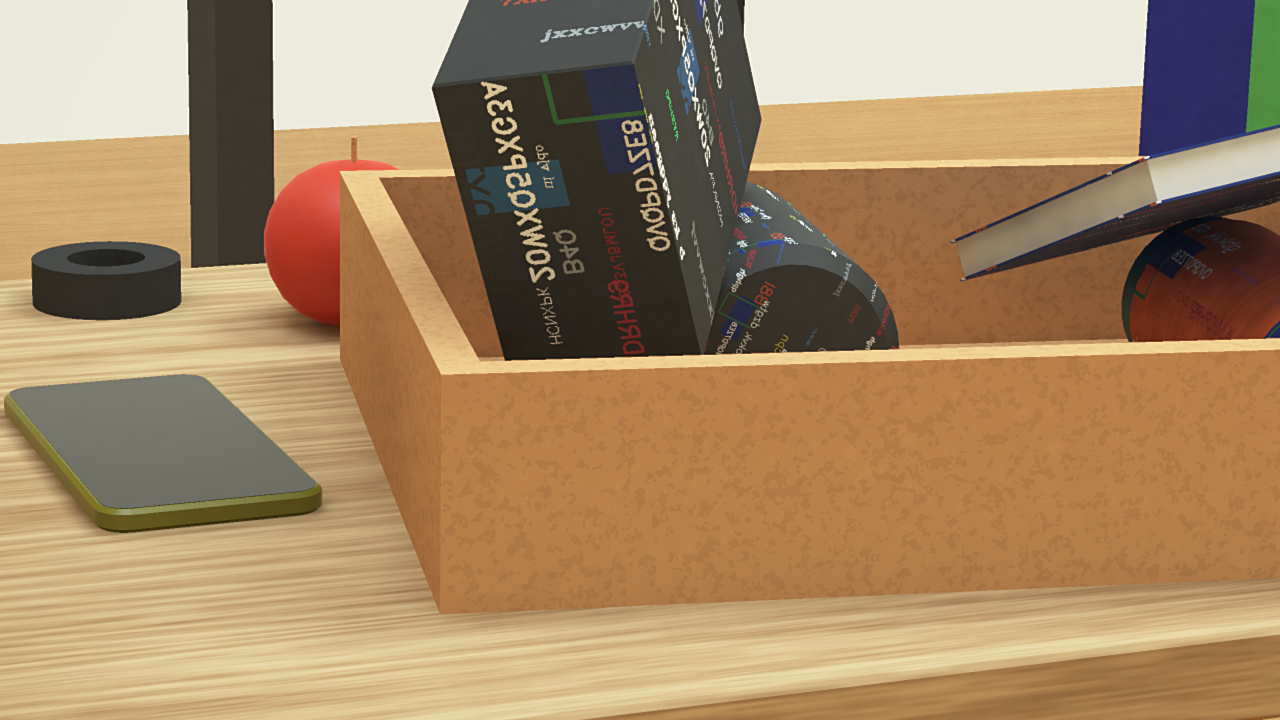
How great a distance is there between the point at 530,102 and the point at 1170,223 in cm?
31.0

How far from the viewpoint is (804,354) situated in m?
0.993

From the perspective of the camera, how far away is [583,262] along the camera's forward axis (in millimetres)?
1035

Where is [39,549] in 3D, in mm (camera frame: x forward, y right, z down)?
(1033, -191, 60)

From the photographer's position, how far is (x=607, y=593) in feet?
3.246

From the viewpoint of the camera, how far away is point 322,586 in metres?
1.004

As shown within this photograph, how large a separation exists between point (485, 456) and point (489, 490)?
0.011 m

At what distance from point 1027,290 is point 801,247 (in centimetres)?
22.0

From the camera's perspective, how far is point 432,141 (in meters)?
5.702

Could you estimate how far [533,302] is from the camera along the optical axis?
104.6 cm

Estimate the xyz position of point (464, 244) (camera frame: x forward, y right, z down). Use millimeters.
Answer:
(1249, -67, -44)

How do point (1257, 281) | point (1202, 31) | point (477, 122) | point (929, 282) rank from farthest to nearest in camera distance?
point (1202, 31)
point (929, 282)
point (1257, 281)
point (477, 122)

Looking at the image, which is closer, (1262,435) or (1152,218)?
(1262,435)

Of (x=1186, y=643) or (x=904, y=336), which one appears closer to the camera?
(x=1186, y=643)

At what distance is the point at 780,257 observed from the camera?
1098 millimetres

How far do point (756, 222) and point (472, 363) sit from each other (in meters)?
0.189

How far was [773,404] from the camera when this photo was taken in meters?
0.984
